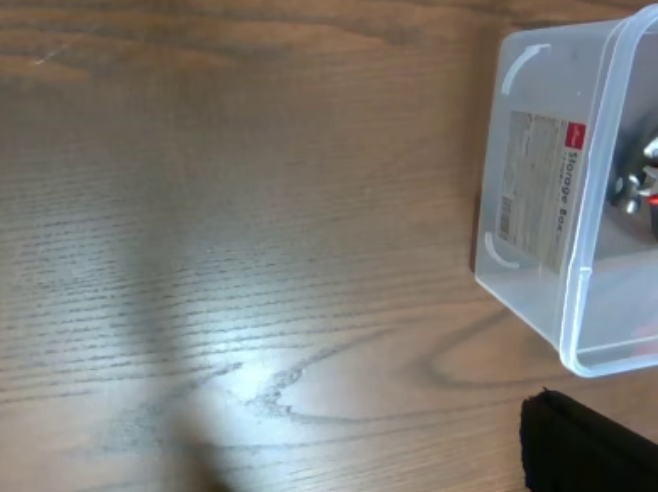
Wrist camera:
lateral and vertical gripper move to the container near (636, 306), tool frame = Right by 297mm and down by 169mm
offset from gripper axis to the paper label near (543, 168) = Right by 153mm and down by 27mm
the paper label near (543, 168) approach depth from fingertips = 204mm
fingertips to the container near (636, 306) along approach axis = 284mm
